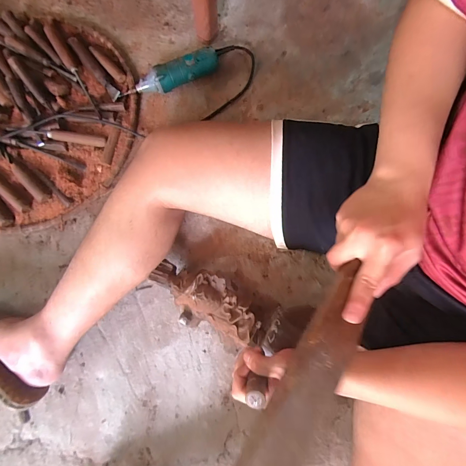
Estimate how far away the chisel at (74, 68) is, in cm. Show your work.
Edge pixels: (45, 21), (101, 117)
Physical size ≈ 24.0 cm
Size in the image = √((101 − 45)² + (117 − 21)²) = 111 px
Focal length ≈ 280 px
Distance = focal length × physical size / size in the image = 280 × 24.0 / 111 = 60.5 cm
